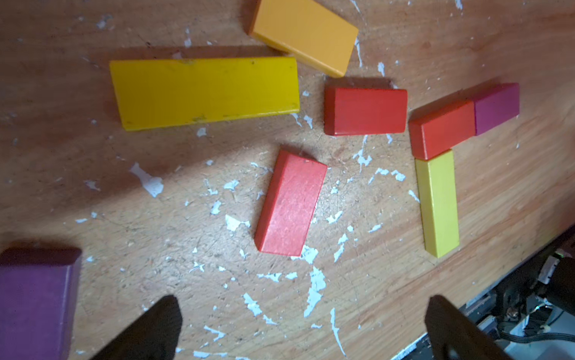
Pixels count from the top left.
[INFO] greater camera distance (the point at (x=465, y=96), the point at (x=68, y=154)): the point at (x=465, y=96)
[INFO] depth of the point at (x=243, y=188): 16.4 cm
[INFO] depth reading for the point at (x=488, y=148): 24.0 cm
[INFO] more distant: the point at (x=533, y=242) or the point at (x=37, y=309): the point at (x=533, y=242)
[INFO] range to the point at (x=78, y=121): 12.8 cm
